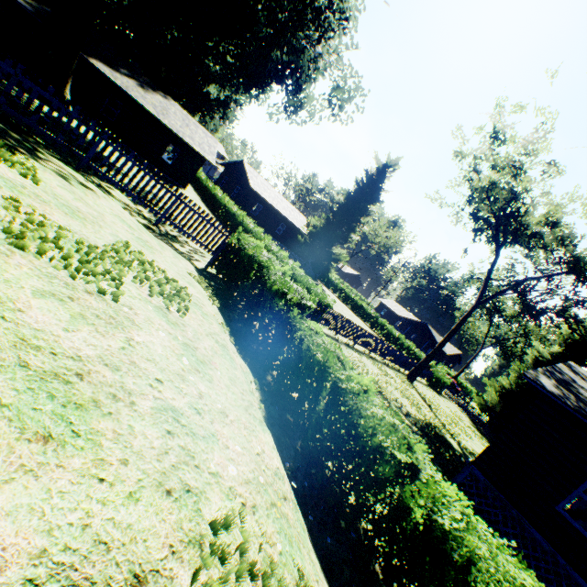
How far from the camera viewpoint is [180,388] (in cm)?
276

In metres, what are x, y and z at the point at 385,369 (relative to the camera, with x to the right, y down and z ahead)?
(6.74, 5.53, 21.45)

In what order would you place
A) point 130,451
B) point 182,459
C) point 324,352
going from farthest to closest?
point 324,352
point 182,459
point 130,451

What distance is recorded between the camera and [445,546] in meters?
3.74

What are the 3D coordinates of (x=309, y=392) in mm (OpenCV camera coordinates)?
(333, 2047, 6094)

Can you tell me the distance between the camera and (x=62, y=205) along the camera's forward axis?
14.9 feet

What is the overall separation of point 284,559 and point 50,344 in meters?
2.42

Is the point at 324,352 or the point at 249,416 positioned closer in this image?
the point at 249,416

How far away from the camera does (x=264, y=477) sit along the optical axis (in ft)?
10.1

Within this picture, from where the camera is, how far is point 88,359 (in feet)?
7.20

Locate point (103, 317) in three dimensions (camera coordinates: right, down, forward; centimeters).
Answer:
(-179, 23, 276)

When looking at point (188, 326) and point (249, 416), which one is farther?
point (188, 326)

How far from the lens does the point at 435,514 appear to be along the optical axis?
13.0 feet

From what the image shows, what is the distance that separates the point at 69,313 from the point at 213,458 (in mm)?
1710

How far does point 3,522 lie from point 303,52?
27.4m

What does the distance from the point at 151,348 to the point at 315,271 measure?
1625 inches

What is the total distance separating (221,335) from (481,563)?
4837mm

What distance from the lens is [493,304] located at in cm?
4991

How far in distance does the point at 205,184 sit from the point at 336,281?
83.6 feet

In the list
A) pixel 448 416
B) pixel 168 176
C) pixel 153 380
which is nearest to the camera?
pixel 153 380

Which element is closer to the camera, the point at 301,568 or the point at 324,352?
the point at 301,568

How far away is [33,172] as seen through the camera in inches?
188

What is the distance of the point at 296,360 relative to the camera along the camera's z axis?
675 centimetres
